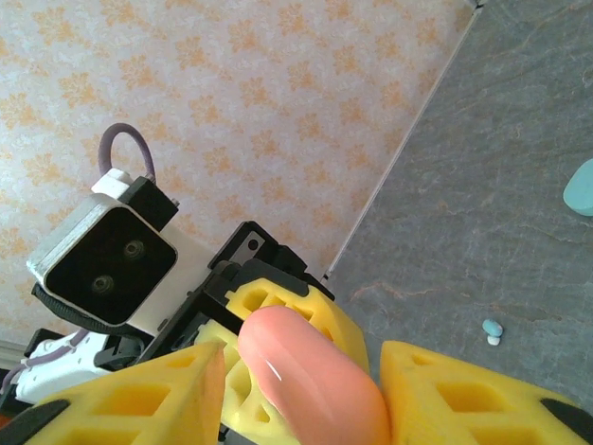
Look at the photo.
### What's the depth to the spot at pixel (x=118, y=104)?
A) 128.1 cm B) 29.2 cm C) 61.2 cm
C

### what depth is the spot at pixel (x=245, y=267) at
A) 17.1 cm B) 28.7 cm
A

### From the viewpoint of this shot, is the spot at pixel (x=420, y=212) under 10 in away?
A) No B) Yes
A

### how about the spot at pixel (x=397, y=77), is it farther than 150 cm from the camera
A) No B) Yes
A

